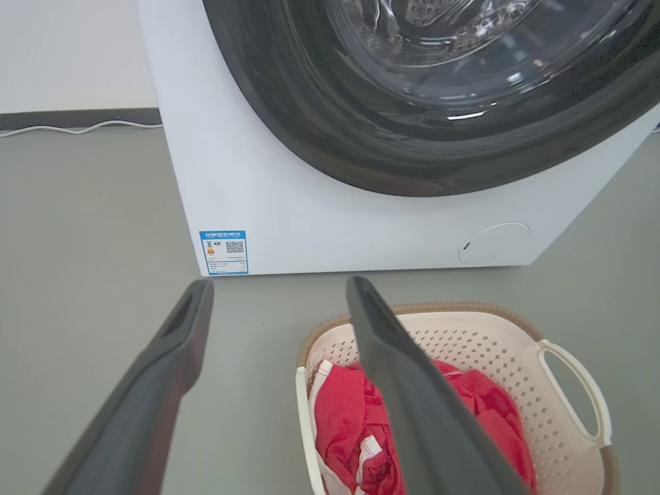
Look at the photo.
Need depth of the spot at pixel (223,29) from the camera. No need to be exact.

27 cm.

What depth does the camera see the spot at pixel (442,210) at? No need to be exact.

48 cm.

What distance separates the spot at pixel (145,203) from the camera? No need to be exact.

62 cm.

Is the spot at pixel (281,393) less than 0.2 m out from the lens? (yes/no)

No.

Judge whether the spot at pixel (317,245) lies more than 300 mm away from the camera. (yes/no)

Yes.

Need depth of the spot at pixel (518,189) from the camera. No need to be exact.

47 cm.

